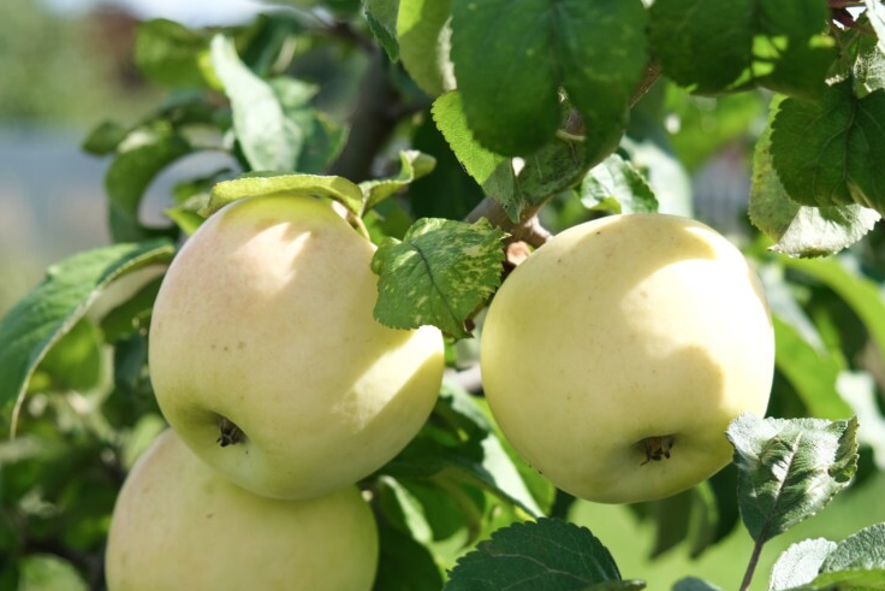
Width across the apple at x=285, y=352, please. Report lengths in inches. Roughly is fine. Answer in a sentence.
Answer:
Measured across, the apple at x=285, y=352 comes to 3 inches.
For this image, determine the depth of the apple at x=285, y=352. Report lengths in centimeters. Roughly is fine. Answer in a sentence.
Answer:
The distance between the lens and the apple at x=285, y=352 is 52 centimeters.
